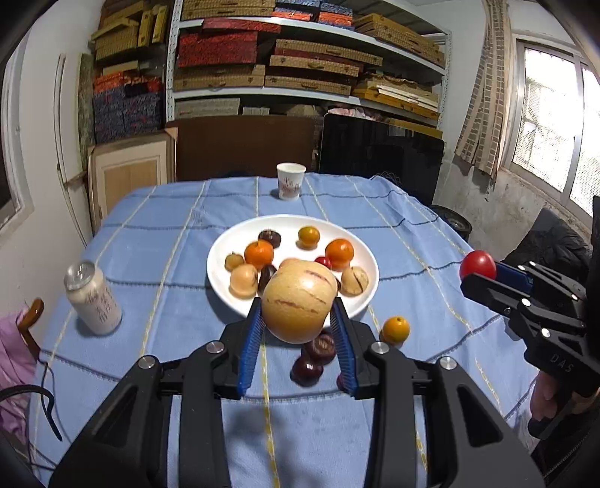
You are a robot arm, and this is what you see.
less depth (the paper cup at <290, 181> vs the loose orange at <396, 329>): The loose orange.
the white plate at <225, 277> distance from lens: 32 centimetres.
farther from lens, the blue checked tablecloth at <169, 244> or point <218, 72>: Point <218, 72>.
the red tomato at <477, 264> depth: 12 centimetres.
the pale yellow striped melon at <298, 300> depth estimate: 9 centimetres.
